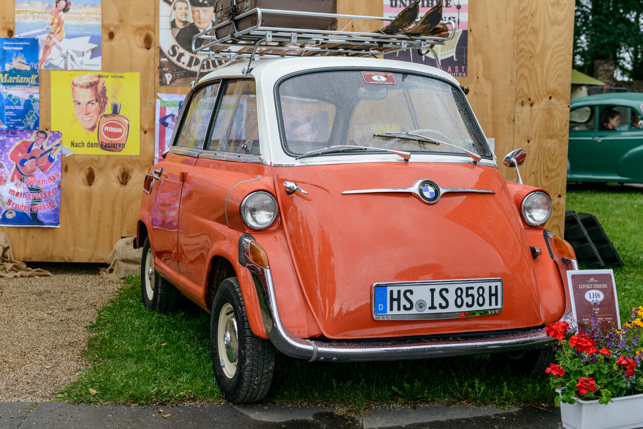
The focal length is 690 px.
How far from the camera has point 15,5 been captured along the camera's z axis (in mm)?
6891

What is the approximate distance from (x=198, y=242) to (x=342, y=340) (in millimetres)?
1315

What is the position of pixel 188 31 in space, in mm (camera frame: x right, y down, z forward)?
(-1340, -1844, 6996)

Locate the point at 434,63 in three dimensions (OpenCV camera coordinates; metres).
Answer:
(1.16, -1.55, 7.14)

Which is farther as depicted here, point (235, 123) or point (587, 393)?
point (235, 123)

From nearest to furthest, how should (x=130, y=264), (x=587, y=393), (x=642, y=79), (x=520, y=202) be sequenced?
1. (x=587, y=393)
2. (x=520, y=202)
3. (x=130, y=264)
4. (x=642, y=79)

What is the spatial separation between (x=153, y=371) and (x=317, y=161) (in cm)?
166

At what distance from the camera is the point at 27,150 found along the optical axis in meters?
7.04

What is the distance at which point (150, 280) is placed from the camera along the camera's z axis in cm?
582

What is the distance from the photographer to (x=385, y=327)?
3.34 metres

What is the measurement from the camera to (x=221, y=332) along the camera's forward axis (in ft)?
12.7

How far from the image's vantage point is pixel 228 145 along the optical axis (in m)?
4.27

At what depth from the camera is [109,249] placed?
23.6 ft

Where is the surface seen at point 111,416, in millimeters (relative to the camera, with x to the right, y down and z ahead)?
(-1087, 1046, 3588)

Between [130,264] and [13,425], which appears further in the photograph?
[130,264]

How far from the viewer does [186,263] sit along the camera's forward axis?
445 cm

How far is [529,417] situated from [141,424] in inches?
78.6

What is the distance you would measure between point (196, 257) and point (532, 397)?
2.10 metres

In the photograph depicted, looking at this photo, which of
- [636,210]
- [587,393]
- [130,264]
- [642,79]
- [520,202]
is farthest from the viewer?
[642,79]

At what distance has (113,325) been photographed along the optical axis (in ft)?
17.2

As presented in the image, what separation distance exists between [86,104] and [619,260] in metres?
5.82

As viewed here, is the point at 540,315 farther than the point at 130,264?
No

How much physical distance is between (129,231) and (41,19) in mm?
2282
